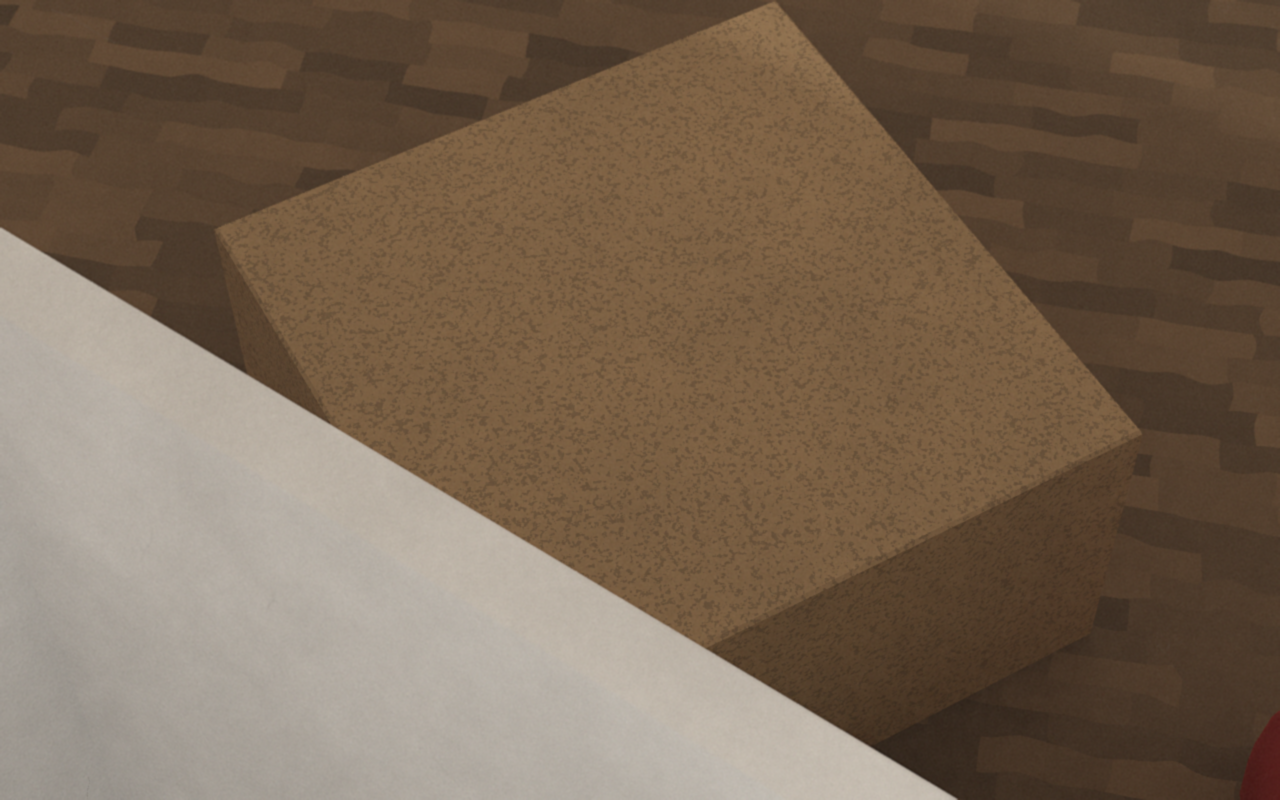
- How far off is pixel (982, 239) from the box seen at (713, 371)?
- Just about 15.0 centimetres.
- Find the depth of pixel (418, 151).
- 54.6 centimetres, roughly.
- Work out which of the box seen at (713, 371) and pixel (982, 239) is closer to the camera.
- The box seen at (713, 371) is closer.
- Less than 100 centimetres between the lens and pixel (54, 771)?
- Yes
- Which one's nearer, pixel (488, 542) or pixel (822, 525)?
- Pixel (488, 542), by the look of it.
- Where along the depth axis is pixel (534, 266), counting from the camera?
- That's 52.5 centimetres.
